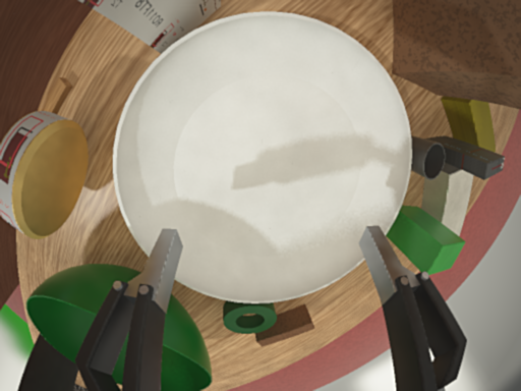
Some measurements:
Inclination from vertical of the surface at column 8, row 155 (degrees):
54
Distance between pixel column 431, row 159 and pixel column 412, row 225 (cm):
6.4
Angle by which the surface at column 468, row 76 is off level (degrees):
90
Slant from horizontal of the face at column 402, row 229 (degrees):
90
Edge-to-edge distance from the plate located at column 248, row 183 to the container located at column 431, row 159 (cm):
0.5
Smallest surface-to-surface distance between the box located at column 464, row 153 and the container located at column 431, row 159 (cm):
0.5
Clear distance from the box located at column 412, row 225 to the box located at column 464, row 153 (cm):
5.9
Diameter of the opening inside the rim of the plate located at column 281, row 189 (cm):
22.0
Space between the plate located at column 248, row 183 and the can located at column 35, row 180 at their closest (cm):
3.4
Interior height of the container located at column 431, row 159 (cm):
3.4
